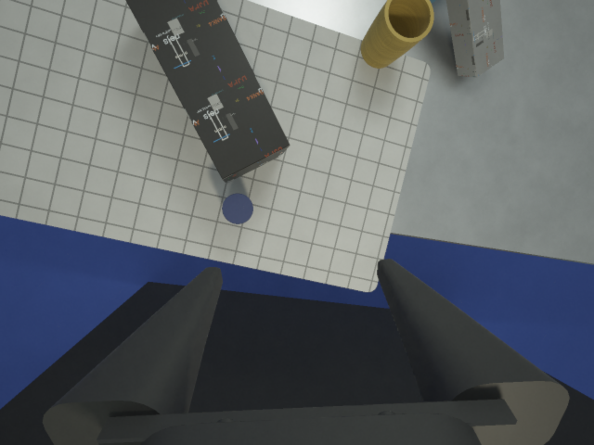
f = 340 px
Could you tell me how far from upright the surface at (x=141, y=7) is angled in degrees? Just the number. 90
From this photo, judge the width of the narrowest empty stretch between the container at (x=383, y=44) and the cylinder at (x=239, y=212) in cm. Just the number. 25
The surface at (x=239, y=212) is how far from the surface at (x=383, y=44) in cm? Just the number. 27
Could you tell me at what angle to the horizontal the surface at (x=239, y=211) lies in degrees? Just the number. 0
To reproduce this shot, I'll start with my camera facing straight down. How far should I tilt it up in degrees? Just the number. 10
